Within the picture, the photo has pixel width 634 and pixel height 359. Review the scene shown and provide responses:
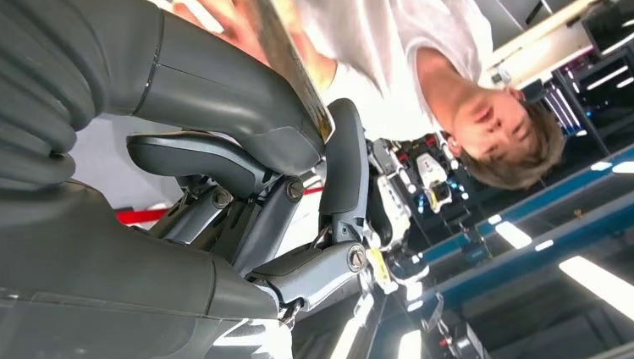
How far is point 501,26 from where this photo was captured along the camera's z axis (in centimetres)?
235.1

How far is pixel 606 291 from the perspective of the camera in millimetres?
2430

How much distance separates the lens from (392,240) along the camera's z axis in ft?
6.51

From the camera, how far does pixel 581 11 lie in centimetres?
239.5

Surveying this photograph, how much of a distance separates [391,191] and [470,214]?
3.82m

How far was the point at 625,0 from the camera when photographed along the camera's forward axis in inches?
91.27

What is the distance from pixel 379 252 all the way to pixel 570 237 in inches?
102.29

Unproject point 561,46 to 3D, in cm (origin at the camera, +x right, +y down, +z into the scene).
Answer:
(173.7, -94.1, 251.4)

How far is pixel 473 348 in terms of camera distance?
194.1 cm

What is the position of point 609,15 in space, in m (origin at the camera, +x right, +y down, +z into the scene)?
(1.993, -1.114, 2.399)

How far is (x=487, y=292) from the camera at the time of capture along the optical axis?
380.0 centimetres

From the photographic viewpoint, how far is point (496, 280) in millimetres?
3781

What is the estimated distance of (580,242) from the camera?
11.550ft

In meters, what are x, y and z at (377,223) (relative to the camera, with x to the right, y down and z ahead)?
(0.337, 0.240, 1.993)
